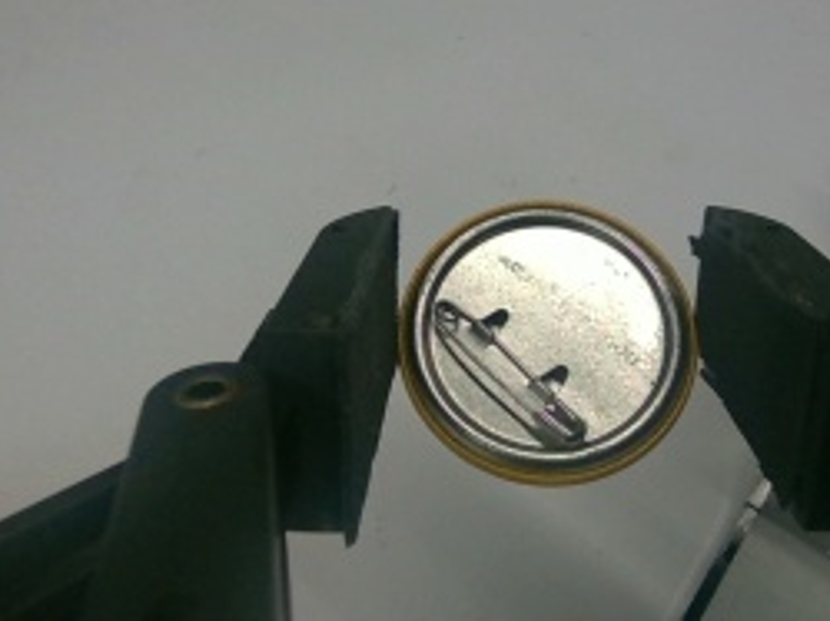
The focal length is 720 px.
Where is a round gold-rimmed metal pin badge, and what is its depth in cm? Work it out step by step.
Location: (546, 340)
Endpoints: (406, 343), (688, 343)
Apparent size = 688 - 406 = 282 px
Physical size: about 3.5 cm
Depth = focal length * physical size / apparent size = 720 * 3.5 / 282 = 8.9 cm
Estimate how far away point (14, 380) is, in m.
0.193
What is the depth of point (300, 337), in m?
0.071
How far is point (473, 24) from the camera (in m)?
0.266
